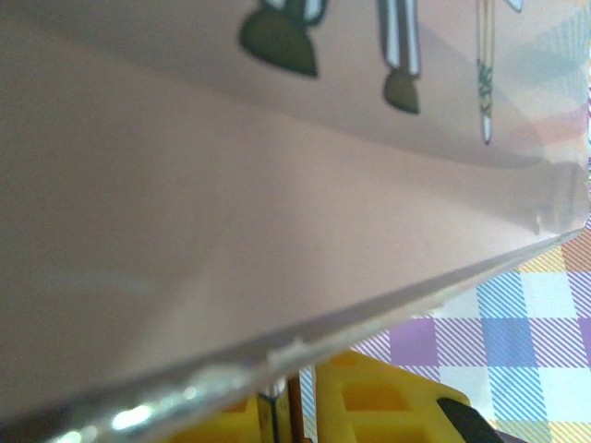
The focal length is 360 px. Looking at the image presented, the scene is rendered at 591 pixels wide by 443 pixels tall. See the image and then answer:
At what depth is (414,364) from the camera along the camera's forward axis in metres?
0.682

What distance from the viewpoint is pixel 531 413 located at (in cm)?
63.5

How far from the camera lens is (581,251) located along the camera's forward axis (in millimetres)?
716

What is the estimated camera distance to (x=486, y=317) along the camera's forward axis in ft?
2.278

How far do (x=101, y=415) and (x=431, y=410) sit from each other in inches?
1.93

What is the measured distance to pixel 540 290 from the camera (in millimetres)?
700

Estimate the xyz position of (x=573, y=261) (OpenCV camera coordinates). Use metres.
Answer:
(0.562, 0.077, 0.711)

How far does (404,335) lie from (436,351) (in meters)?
0.065

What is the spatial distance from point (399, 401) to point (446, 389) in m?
0.010

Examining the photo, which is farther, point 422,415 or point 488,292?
point 488,292

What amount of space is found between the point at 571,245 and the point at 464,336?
0.952 ft

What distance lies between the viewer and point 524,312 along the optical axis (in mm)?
690

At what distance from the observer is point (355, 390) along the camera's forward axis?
7.0cm

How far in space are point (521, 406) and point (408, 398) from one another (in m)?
0.755

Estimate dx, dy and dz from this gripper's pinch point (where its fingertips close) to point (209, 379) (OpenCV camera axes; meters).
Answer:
(-0.011, -0.015, -0.047)

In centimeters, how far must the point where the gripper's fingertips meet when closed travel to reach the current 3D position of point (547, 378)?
76.6

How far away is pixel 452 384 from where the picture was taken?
0.663 m

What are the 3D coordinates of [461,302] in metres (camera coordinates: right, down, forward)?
(0.337, 0.157, 0.709)

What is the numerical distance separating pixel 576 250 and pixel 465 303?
250 mm

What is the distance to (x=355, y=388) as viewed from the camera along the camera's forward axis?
0.070 m

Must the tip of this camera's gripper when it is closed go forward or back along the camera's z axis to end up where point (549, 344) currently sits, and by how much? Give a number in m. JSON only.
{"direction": "forward", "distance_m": 0.574}

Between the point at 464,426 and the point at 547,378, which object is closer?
the point at 464,426

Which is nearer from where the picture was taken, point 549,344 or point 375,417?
point 375,417

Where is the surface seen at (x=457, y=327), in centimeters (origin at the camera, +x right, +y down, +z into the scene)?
(32.3, 20.2, 69.5)
